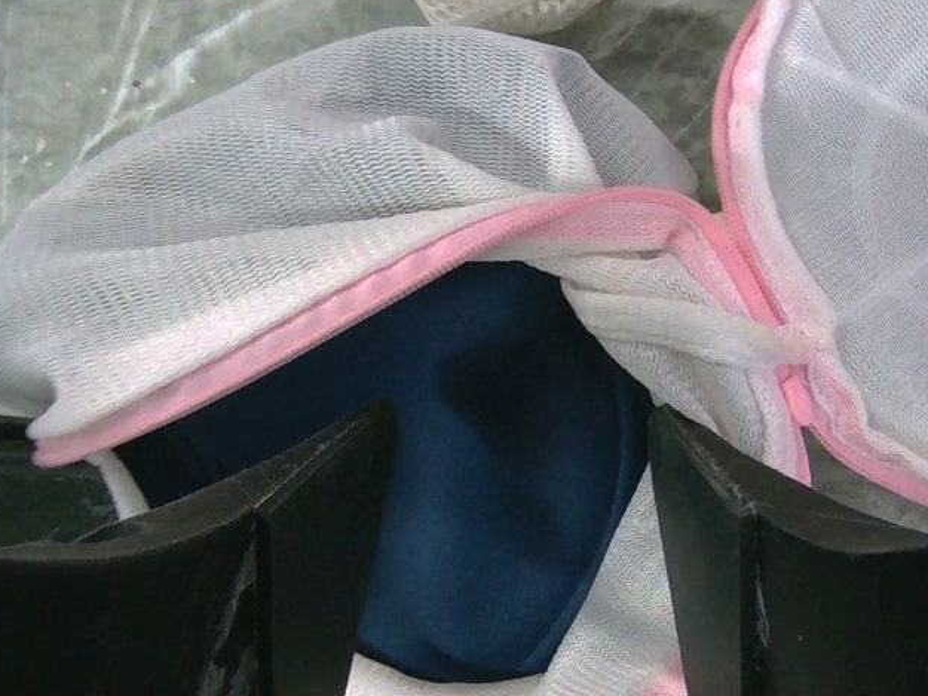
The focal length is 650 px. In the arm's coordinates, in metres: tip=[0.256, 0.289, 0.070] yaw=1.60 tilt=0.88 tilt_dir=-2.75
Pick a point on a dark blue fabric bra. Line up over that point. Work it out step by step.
Dark blue fabric bra: at (520, 405)
Going straight down, the gripper lands at: (558, 403)
Offset right in the picture ≈ -0.010 m
Offset up in the picture ≈ -0.002 m
Picture right, in the arm's axes = (cos(yaw), sin(yaw)) = (cos(1.60), sin(1.60)) = (-0.029, 1.000)
Picture up, in the arm's axes = (-sin(yaw), cos(yaw)) = (-1.000, -0.029)
Move = offset right × picture right + offset up × picture up = -0.010 × (-0.029, 1.000) + (-0.002) × (-1.000, -0.029) = (0.002, -0.010) m
New position = tip + move = (0.256, 0.289) + (0.002, -0.010) = (0.258, 0.279) m
Length of the move = √(0.002² + (-0.010)²) = 0.010 m
Lined up before the move (within 0.02 m)? 0.010 < 0.02, so yes
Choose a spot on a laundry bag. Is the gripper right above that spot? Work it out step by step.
Laundry bag: at (909, 303)
Going straight down, the gripper lands at: (558, 403)
Offset right in the picture ≈ 0.084 m
Offset up in the picture ≈ 0.026 m
Picture right, in the arm's axes = (cos(yaw), sin(yaw)) = (cos(1.60), sin(1.60)) = (-0.029, 1.000)
Picture up, in the arm's axes = (-sin(yaw), cos(yaw)) = (-1.000, -0.029)
Move = offset right × picture right + offset up × picture up = 0.084 × (-0.029, 1.000) + 0.026 × (-1.000, -0.029) = (-0.028, 0.083) m
New position = tip + move = (0.256, 0.289) + (-0.028, 0.083) = (0.228, 0.372) m
Length of the move = √((-0.028)² + 0.083²) = 0.088 m
Lined up (within 0.02 m)? 0.088 ≥ 0.02, so no
